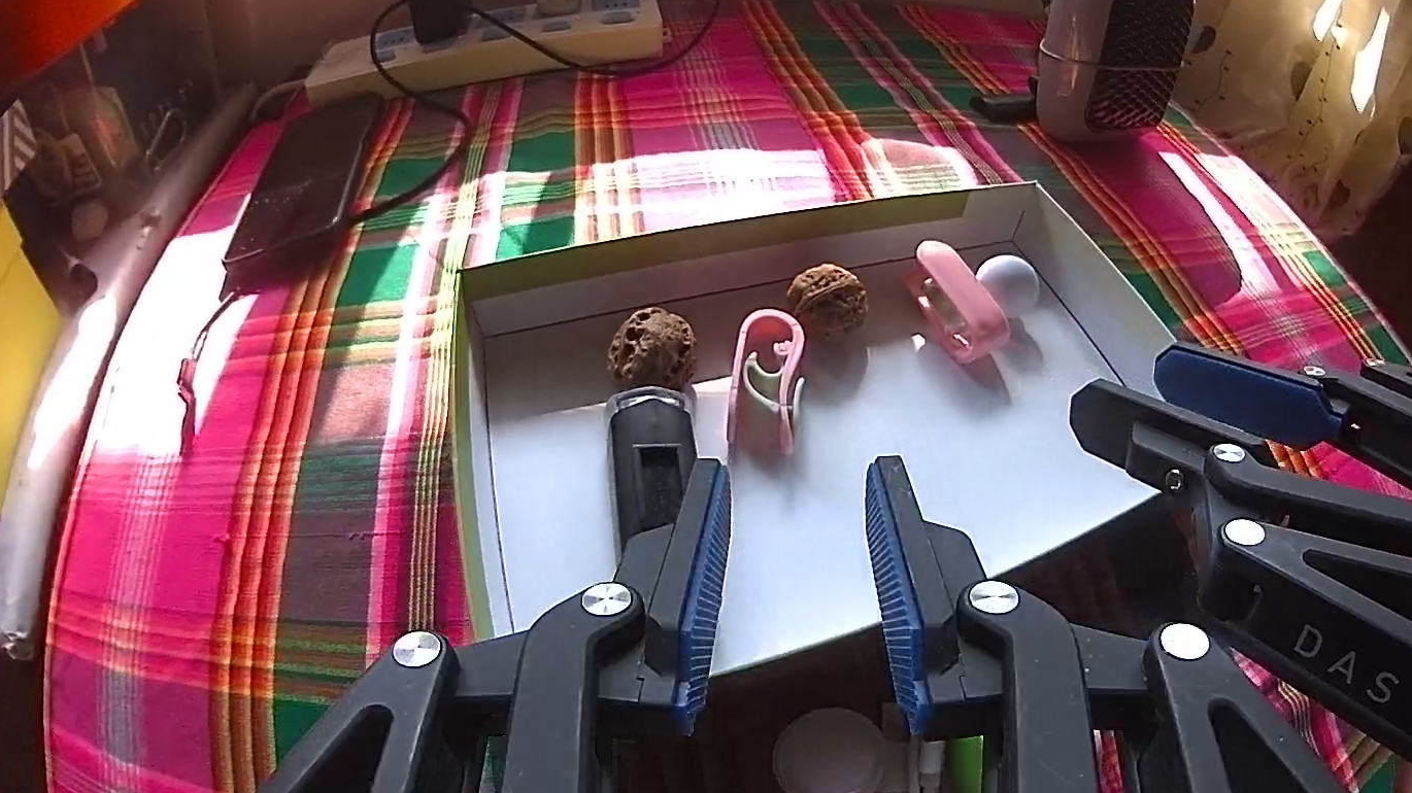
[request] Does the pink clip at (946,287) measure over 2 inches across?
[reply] nope
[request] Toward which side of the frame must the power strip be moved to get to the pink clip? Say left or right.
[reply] right
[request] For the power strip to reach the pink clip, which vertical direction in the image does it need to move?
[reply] down
